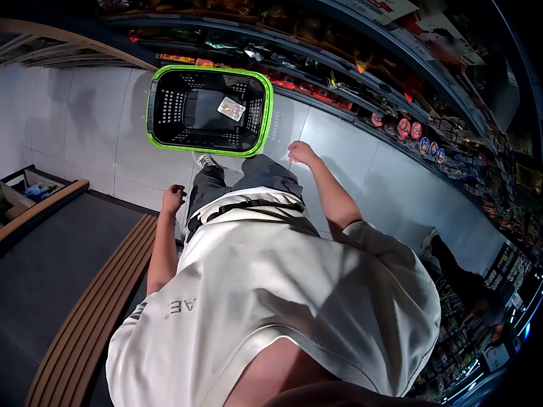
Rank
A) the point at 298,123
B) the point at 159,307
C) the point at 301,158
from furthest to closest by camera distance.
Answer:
the point at 298,123 > the point at 301,158 > the point at 159,307

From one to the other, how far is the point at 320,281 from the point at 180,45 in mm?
957

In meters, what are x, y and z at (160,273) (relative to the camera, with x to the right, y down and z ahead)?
(-0.216, 0.145, 0.360)

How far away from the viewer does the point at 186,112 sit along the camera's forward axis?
3.435 ft

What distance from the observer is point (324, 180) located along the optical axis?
1.683ft

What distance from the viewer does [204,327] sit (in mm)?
171

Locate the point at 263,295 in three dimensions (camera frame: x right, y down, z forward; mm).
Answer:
(-7, 103, 217)

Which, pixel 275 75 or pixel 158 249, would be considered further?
pixel 275 75

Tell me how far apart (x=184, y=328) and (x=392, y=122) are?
48.03 inches

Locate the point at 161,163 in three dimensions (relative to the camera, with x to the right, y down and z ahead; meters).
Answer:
(-0.714, -0.262, 1.204)

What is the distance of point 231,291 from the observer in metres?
0.22

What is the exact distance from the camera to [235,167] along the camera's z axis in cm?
127.1

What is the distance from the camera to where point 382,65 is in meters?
0.44

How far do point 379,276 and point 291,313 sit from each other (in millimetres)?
106

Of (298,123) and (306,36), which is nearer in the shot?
(306,36)

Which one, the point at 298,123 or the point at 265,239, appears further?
the point at 298,123

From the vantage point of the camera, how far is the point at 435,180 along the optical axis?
153.8 cm

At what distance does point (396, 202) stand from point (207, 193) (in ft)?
5.18

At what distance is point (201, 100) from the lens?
1041mm

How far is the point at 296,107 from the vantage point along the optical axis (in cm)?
117.8

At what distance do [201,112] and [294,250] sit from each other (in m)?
1.09

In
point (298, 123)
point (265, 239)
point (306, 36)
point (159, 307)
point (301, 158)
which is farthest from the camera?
point (298, 123)

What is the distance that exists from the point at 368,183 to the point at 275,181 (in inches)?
45.72
